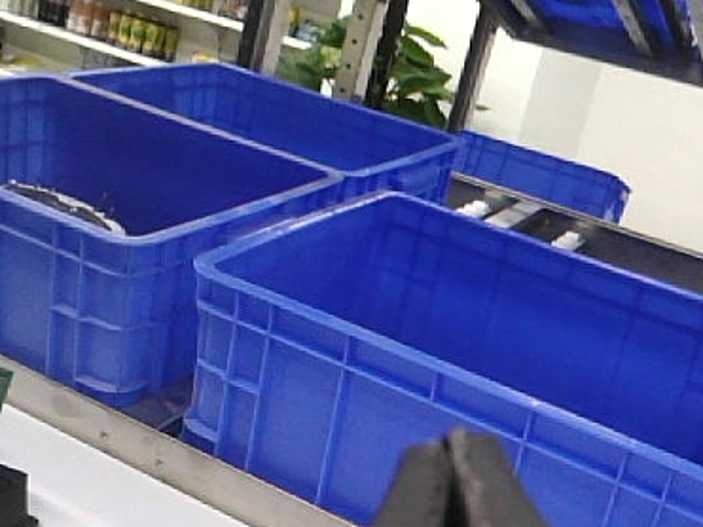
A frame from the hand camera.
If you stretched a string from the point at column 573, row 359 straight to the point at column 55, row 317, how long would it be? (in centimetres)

46.2 centimeters

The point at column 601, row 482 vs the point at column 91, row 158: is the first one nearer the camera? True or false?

True

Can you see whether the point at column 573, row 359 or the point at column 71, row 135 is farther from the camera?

The point at column 71, row 135

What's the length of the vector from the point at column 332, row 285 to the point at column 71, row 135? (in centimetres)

42.6 centimeters

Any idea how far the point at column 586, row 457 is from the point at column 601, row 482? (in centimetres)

1.8 centimeters

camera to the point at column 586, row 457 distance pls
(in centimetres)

57.6 centimeters

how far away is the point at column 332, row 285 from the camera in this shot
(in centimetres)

89.8 centimeters

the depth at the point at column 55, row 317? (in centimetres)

78.1 centimeters

